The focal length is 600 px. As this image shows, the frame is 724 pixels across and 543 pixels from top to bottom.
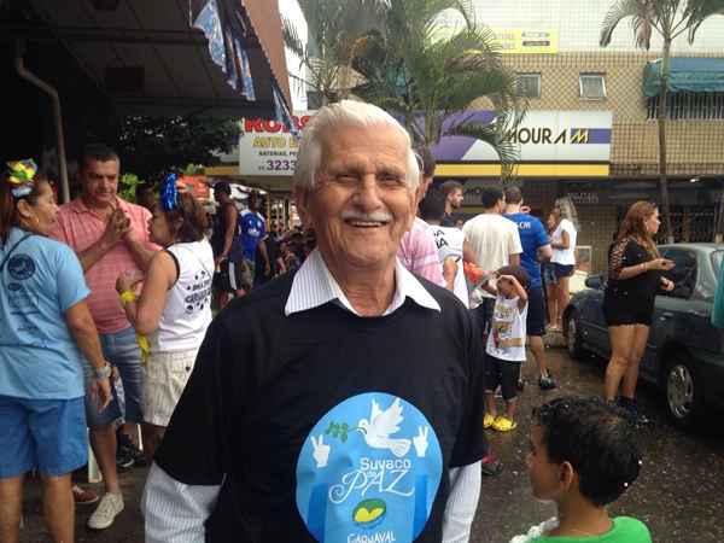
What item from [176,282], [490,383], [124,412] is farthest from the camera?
[490,383]

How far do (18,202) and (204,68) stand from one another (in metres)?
3.64

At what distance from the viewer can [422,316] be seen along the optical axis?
1.49 m

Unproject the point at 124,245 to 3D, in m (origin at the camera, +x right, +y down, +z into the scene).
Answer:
(-1.35, -0.15, 3.41)

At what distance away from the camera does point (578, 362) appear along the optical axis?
24.3ft

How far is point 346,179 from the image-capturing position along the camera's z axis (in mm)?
1397

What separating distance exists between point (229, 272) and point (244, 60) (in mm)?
5457

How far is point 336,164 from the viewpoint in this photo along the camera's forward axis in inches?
54.6

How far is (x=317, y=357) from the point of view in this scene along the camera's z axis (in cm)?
133

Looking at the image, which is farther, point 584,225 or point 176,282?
point 584,225

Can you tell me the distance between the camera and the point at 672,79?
1697 cm

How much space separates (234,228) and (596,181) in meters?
12.2

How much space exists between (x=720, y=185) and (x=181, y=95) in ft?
54.5

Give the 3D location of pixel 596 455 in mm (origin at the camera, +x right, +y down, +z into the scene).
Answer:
(720, 565, 1833)

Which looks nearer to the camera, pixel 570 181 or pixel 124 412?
pixel 124 412

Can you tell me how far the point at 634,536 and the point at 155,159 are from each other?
9711mm

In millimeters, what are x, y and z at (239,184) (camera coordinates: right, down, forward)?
(-3307, -2362, 16125)

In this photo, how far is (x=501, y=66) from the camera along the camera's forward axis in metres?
9.88

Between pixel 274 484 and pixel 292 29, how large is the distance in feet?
31.6

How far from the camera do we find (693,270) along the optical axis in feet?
17.1

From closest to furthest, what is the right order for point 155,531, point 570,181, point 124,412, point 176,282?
point 155,531 → point 176,282 → point 124,412 → point 570,181

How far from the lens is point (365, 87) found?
34.9ft
